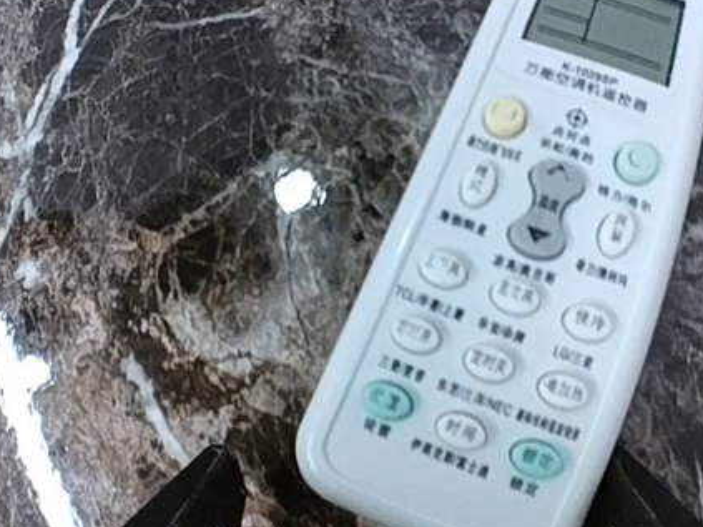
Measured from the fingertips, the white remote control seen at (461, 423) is 1.8 cm away.
